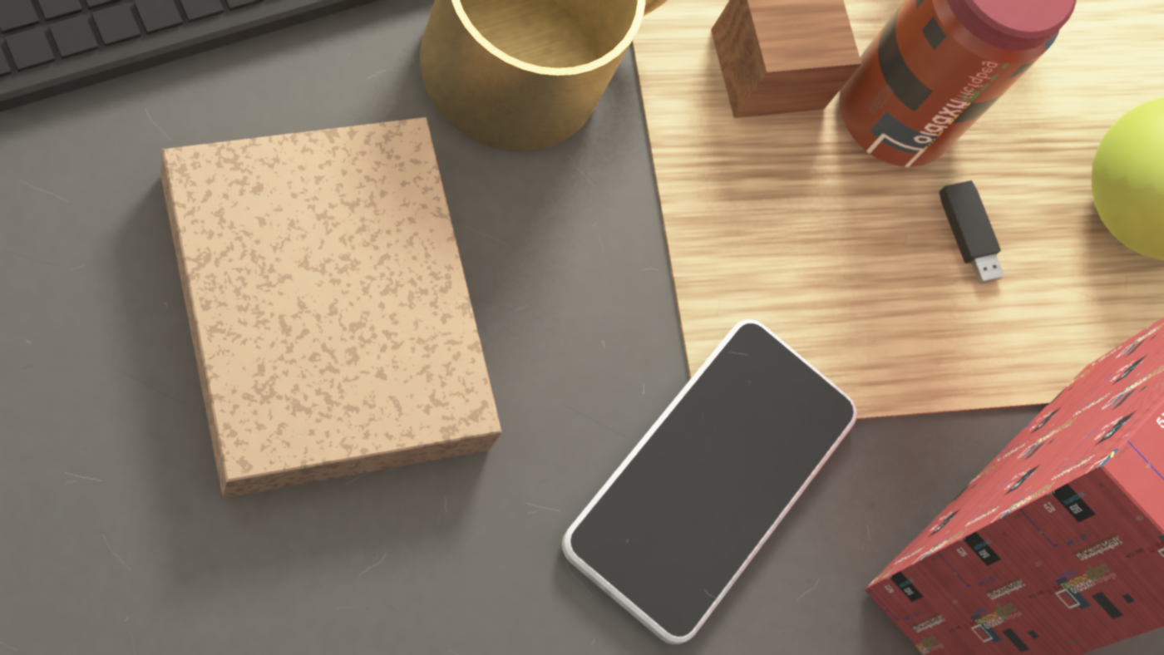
The picture puts the box seen at 326,304 at a depth of 74.9 cm.
The camera sees the phone seen at 709,482 at a depth of 78.2 cm.
The distance of the box seen at 326,304 from the spot at 454,436 is about 7.7 cm.
The spot at 1053,634 is at a depth of 69.3 cm.
